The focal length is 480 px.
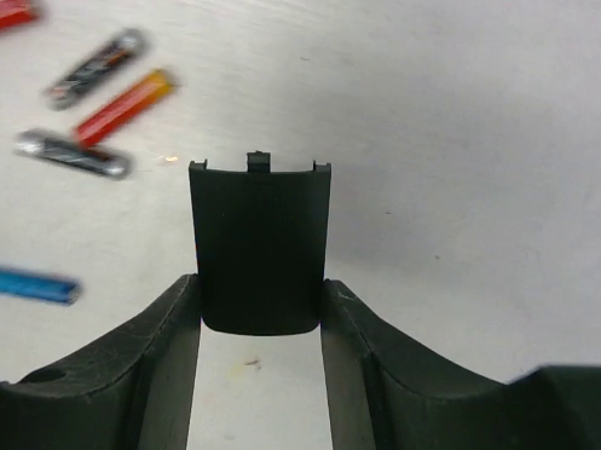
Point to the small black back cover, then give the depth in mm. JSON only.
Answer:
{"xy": [256, 248], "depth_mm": 130}

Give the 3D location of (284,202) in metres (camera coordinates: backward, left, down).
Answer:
(-0.124, 0.004, -0.006)

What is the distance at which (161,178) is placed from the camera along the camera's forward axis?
7.73 inches

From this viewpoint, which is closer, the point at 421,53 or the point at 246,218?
the point at 246,218

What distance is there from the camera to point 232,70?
18.2 cm

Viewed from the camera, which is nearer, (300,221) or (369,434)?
(369,434)

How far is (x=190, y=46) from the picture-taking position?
0.178 m

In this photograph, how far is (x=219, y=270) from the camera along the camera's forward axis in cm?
13.3

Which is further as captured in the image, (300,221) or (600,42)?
(600,42)

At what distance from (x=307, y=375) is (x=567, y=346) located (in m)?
0.124

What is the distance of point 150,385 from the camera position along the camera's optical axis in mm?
75

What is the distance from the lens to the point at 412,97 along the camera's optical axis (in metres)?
0.188

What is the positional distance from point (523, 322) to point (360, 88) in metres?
0.133

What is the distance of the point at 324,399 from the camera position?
241 millimetres

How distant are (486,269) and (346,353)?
143 millimetres

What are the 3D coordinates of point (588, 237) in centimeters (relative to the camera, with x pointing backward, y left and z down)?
(-21.2, -12.4, 0.5)

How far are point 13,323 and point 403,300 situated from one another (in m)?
0.186

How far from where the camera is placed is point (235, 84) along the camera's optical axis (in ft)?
0.603
